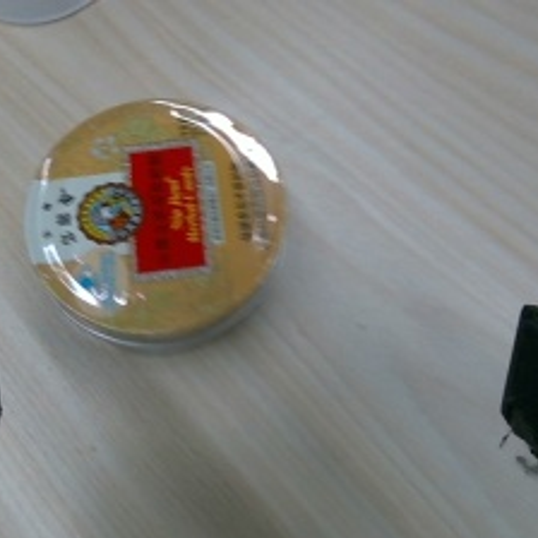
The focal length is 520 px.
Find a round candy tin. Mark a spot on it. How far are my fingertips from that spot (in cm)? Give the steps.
Where the fingertips would meet: at (242, 318), depth ≈ 11.2 cm
Round candy tin: at (157, 210), depth ≈ 13.6 cm
Ahead = object depth - fingertip depth = 13.6 - 11.2 = 2.4 cm
Right of the fingertips ≈ -2.0 cm
Down from the fingertips ≈ -2.7 cm
Distance = √(ahead² + right² + down²) = √(2.4² + (-2.0)² + (-2.7)²) = 4.1 cm
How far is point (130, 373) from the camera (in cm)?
14.4
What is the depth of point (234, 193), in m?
0.136
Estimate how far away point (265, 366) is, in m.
0.143
